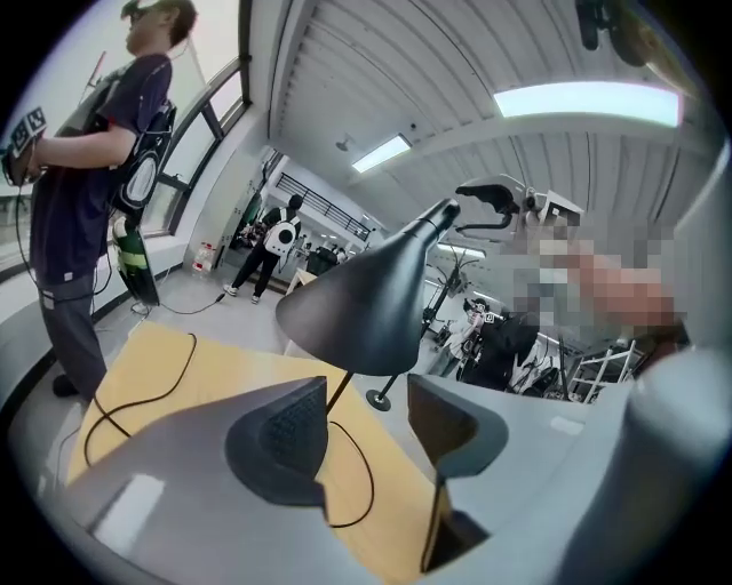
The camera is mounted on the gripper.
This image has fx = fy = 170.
Relative to the camera, the thin stem at (336, 395) sits at a depth of 28 cm.
In this image, the depth of the spot at pixel (212, 363) is roughly 30 cm.
The camera sees the spot at pixel (391, 211) at a depth of 416 cm.
The z-distance from the camera to the spot at pixel (355, 134) is 202 cm.
Out of the spot at pixel (326, 258) and the spot at pixel (491, 250), closest to the camera is the spot at pixel (326, 258).
The straight-line distance between the spot at pixel (212, 363) and the thin stem at (336, 395) is 29 cm.
The 3D distance between the spot at pixel (372, 139) and the spot at pixel (491, 250) comes to 308 cm.
The z-distance from the camera to the spot at pixel (213, 296) is 175 cm.
